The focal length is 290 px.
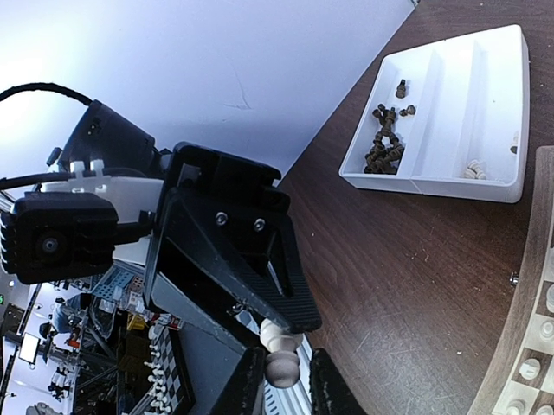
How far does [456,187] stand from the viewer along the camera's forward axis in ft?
0.967

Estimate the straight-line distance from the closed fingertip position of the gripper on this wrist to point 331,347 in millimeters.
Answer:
310

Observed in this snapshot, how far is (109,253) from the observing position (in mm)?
117

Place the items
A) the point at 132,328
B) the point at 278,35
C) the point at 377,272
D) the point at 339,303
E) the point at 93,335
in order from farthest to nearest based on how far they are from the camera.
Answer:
the point at 93,335 → the point at 132,328 → the point at 278,35 → the point at 339,303 → the point at 377,272

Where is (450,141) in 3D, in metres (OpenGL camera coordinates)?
(0.233, 0.088, -0.352)

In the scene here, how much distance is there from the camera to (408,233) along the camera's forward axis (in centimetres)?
35.5

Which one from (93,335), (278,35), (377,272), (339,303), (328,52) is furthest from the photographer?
(93,335)

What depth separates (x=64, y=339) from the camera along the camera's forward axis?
254.2cm

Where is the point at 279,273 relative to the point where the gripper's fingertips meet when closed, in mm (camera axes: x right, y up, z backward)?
(-3, 24, -36)

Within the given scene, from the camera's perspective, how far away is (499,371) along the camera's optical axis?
0.178 metres

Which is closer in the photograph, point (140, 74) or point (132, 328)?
point (140, 74)

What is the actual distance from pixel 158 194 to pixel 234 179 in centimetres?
4.4

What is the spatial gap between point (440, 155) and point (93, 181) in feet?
1.289

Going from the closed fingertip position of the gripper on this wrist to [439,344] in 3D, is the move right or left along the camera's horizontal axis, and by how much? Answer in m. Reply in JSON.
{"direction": "right", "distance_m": 0.166}

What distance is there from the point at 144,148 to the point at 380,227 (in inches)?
12.57

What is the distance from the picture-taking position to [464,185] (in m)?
0.280

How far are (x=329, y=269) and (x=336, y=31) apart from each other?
1.750 ft

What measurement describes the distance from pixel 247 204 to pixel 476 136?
331 mm

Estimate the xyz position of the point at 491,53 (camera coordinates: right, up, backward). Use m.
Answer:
(0.330, 0.239, -0.336)

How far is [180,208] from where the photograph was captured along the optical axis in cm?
12.5

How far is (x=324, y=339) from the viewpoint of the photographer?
0.378 m

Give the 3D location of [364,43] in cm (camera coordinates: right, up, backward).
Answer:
(20.6, 40.0, -63.1)

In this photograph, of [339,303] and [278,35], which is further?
[278,35]

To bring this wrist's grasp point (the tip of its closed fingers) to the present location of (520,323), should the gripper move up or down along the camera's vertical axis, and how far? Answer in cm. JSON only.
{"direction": "down", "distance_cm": 5.0}

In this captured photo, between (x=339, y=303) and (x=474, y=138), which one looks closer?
(x=474, y=138)

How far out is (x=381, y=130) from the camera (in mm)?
452

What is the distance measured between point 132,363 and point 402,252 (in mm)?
3190
